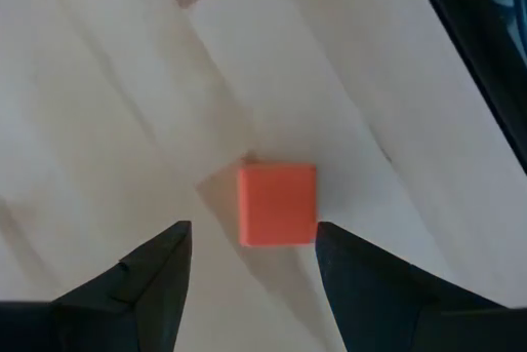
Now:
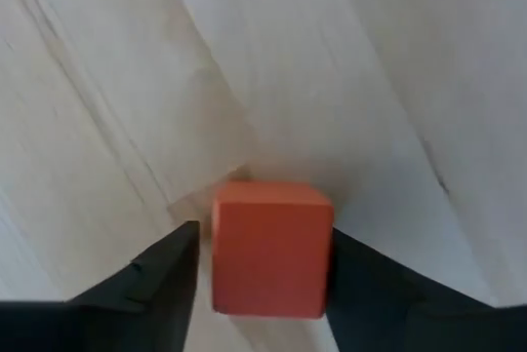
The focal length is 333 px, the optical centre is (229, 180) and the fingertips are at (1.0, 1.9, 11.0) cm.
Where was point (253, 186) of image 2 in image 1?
[261, 165]
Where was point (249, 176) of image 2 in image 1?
[256, 158]
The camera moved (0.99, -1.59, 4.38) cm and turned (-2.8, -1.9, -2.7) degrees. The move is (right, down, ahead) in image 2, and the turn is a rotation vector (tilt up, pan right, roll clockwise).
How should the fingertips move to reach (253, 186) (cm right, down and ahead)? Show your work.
Match in image 1: (261, 165)
Lens distortion: small
Without the rotation = (261, 165) rotated by (2.8, 1.9, 2.7) degrees = (273, 150)
Parallax in y = 150 - 186 = -36 px
Pixels from centre = 150 - 180 = -30 px
Depth = (focal length × move down - pixels from centre × move ahead) / parallax = (333 × (-1.59) - (-30) × 4.38) / (-36) = (-529.47 - (-131.4)) / (-36) = -398.07 / (-36) = 11.1 cm
Right of the camera = (x - centre x) × depth / focal length = (253 - 229) × 11.1 / 333 = 0.8 cm
Down from the camera = (y - centre y) × depth / focal length = (186 - 180) × 11.1 / 333 = 0.2 cm
Offset = (right, down, depth) - fingertips = (0.8, 0.2, 11.1) - (1.0, 1.9, 11.0) = (-0.2, -1.7, 0.1) cm
Between the fingers? maybe
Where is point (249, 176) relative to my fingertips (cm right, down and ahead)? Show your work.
Match in image 1: (256, 158)
Lens distortion: small
Without the rotation = (256, 158) rotated by (2.8, 1.9, 2.7) degrees = (269, 143)
Parallax in y = 143 - 176 = -33 px
Pixels from centre = 143 - 180 = -37 px
Depth = (focal length × move down - pixels from centre × move ahead) / parallax = (333 × (-1.59) - (-37) × 4.38) / (-33) = (-529.47 - (-162.06)) / (-33) = -367.41 / (-33) = 11.1 cm
Right of the camera = (x - centre x) × depth / focal length = (249 - 229) × 11.1 / 333 = 0.7 cm
Down from the camera = (y - centre y) × depth / focal length = (176 - 180) × 11.1 / 333 = -0.1 cm
Offset = (right, down, depth) - fingertips = (0.7, -0.1, 11.1) - (1.0, 1.9, 11.0) = (-0.3, -2.0, 0.1) cm
Between the fingers? no
